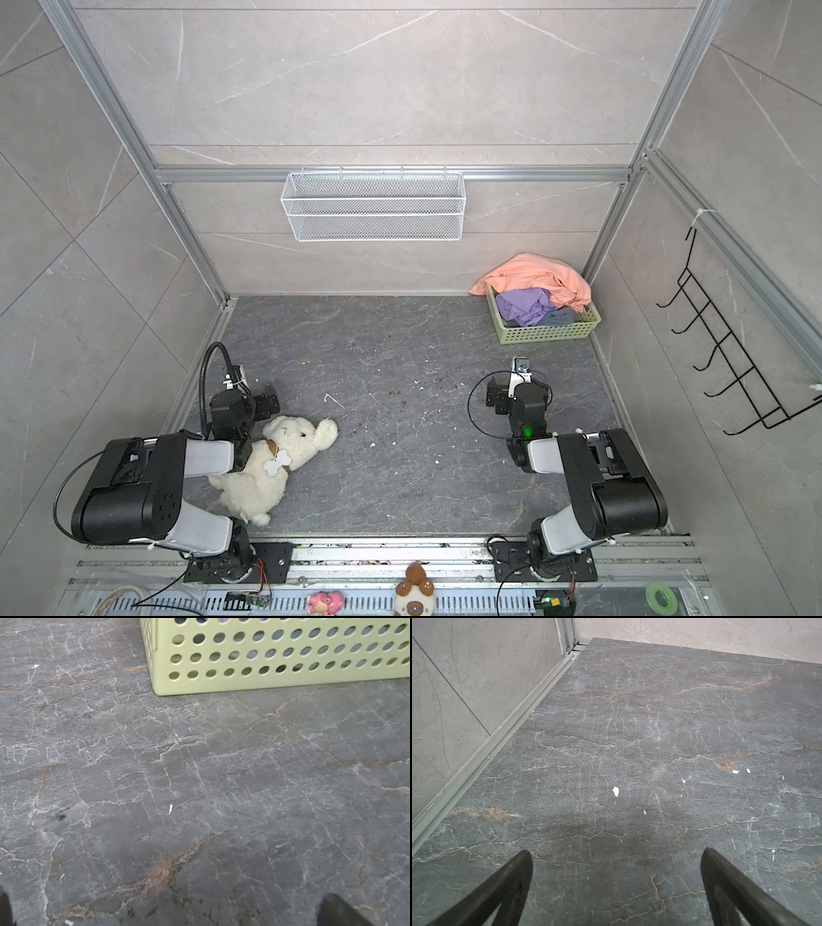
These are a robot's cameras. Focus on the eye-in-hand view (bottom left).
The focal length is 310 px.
Q: Is the green basket at (294, 653) out past 6 inches from the camera?
A: Yes
Q: From where the camera stands, is pixel (246, 720) or pixel (372, 877) closer?
A: Pixel (372, 877)
Q: What's the z-distance of pixel (160, 868) from the camera?
A: 7.1 inches
Q: Depth to pixel (170, 637), please.
A: 8.0 inches
